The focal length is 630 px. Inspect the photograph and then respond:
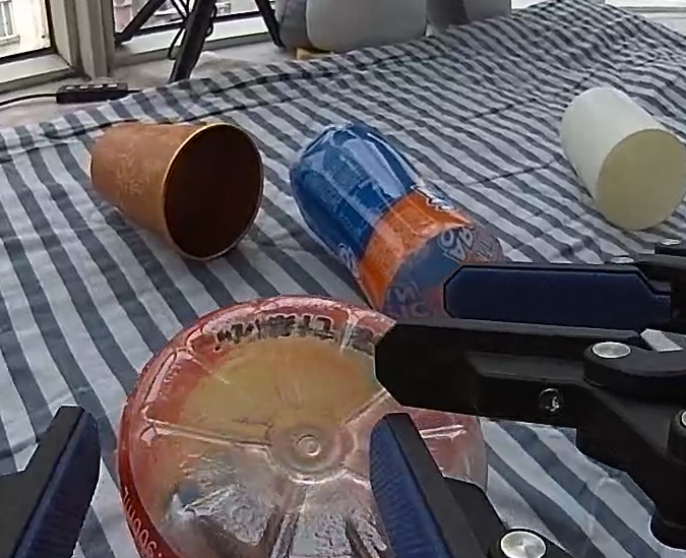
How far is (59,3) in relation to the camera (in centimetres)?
53.7

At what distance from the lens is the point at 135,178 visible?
1.014 ft

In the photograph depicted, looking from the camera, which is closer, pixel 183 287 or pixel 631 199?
pixel 183 287

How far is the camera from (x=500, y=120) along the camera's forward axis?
1.695 ft

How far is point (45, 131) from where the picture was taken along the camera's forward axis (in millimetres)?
441

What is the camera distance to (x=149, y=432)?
0.400 feet

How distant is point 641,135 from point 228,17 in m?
0.508

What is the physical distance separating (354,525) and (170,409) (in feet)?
0.148

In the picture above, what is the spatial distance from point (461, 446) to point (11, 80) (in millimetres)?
581

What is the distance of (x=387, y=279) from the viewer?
267 millimetres

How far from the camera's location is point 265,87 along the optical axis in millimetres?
530

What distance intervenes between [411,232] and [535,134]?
0.935 feet

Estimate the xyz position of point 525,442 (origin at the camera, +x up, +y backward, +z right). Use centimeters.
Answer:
(-6.8, -25.1, 7.9)

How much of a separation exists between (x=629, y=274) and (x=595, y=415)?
2.27 inches

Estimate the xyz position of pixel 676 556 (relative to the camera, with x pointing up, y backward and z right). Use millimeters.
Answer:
(-109, -207, 137)

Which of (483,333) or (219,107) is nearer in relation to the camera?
(483,333)

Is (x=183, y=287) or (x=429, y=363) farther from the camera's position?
(x=183, y=287)

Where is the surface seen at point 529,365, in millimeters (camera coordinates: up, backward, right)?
(-16, -111, 35)

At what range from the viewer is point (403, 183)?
0.294 m

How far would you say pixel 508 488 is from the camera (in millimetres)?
232

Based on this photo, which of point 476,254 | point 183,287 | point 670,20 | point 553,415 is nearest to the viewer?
point 553,415

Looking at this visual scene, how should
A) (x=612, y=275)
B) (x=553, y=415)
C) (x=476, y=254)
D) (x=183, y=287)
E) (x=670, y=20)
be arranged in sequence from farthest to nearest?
(x=670, y=20)
(x=183, y=287)
(x=476, y=254)
(x=612, y=275)
(x=553, y=415)

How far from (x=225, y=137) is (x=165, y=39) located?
1.253 feet
